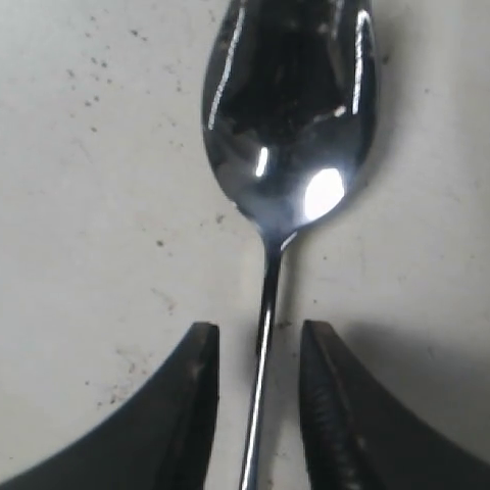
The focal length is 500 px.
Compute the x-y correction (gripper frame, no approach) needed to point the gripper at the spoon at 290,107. It's 0.7cm right and 5.8cm up in the gripper's frame.
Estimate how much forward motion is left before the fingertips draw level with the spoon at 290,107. 0.8cm more.
